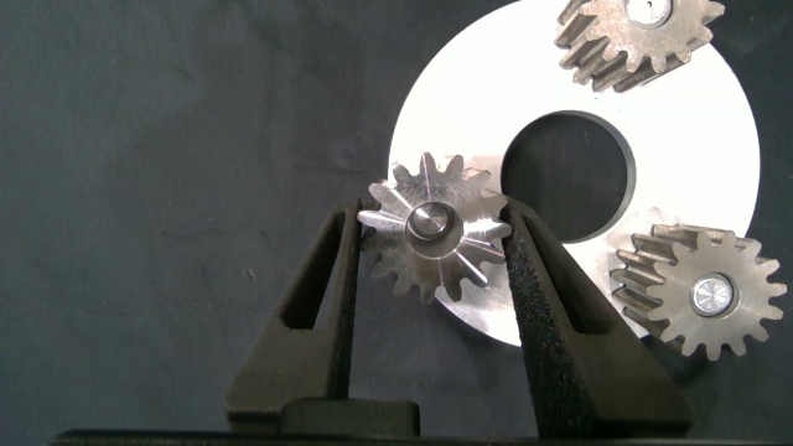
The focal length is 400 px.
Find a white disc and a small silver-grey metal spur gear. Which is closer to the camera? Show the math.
White disc: at (493, 82), depth ≈ 15.1 cm
Small silver-grey metal spur gear: at (436, 224), depth ≈ 11.1 cm
Comparison: 11.1 < 15.1
Closer: small silver-grey metal spur gear
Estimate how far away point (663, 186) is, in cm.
15.0
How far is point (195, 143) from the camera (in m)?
0.171
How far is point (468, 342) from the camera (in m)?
0.169
